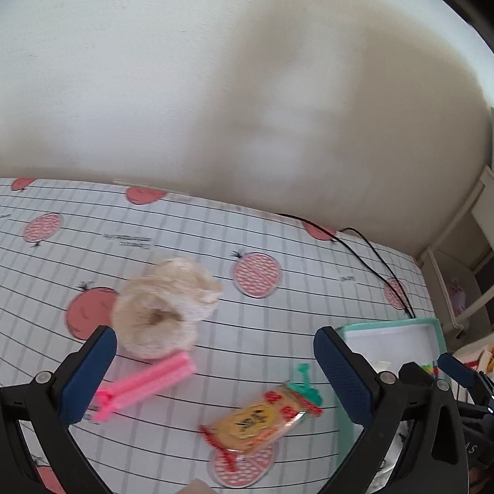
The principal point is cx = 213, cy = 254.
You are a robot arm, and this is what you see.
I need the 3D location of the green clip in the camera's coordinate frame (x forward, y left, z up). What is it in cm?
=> (18.5, -9.3, -12.8)
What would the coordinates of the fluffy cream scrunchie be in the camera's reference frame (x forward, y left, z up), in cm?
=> (20.9, 5.1, -4.3)
